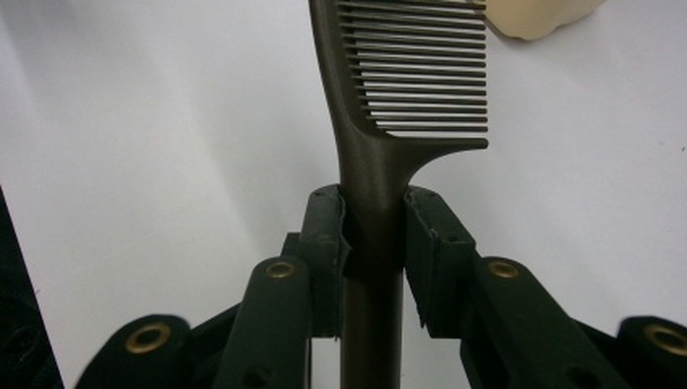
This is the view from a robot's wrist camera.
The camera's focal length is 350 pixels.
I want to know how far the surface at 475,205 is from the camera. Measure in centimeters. About 19 centimeters.
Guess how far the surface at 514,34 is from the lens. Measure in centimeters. About 21 centimeters.
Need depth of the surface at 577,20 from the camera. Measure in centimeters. About 22 centimeters.
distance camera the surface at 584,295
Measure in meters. About 0.18 meters.
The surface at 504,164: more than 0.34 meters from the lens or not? No.
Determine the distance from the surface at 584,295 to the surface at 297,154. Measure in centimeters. About 17 centimeters.
